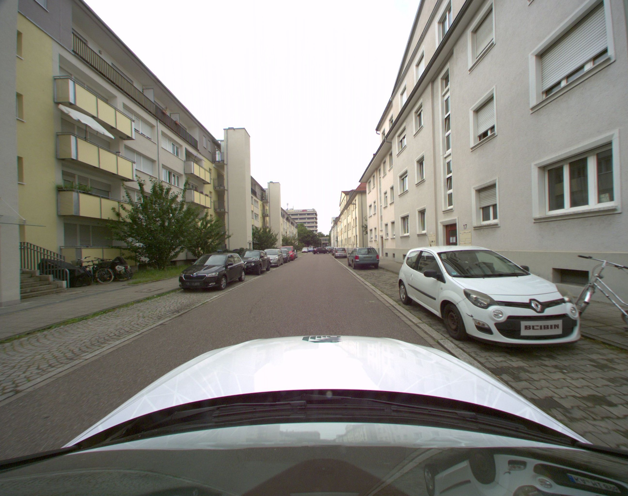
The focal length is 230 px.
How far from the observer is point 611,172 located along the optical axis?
4.89m

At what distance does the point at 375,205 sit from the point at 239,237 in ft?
54.9

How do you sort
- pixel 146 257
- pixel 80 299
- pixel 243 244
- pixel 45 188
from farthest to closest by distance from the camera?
pixel 243 244 > pixel 146 257 > pixel 45 188 > pixel 80 299

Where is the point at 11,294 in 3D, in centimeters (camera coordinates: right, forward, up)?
(-875, 671, -134)

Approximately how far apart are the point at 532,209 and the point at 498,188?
1.53 m

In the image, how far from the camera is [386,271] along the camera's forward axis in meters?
13.5

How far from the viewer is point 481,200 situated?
9111 mm

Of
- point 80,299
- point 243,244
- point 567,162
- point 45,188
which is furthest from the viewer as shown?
point 243,244

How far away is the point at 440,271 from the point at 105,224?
18.3 metres

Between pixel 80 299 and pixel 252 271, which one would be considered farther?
pixel 252 271

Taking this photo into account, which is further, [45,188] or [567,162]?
[45,188]

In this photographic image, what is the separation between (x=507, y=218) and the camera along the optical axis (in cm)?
765

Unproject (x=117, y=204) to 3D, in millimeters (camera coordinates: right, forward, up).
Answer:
(-12080, 14135, 2483)

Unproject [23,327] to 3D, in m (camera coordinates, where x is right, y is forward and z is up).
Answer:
(-6.37, 5.07, -1.72)

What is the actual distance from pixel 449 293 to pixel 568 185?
219 inches

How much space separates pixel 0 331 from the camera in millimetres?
4771

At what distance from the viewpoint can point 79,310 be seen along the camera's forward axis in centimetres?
638

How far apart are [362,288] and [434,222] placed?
6.73 m

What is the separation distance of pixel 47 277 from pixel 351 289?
1141cm

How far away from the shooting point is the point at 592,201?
18.0ft

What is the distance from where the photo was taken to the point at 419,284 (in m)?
5.13

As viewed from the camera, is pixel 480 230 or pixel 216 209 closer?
pixel 480 230

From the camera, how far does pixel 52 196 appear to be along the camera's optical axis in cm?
1144
